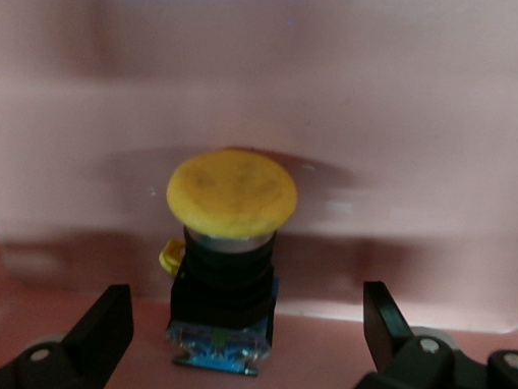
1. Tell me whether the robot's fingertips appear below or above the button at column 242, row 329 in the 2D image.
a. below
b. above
b
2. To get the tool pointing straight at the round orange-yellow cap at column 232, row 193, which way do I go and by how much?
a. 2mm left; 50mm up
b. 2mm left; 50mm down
a
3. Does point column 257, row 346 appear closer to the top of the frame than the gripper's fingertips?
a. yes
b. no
b
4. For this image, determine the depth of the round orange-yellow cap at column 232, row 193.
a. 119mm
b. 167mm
a
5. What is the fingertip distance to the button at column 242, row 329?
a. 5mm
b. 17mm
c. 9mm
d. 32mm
d
